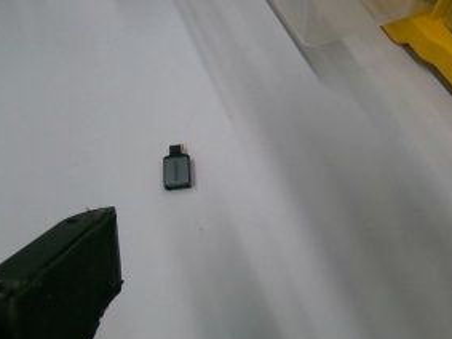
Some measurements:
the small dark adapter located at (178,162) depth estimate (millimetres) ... 191
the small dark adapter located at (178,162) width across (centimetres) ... 1.4
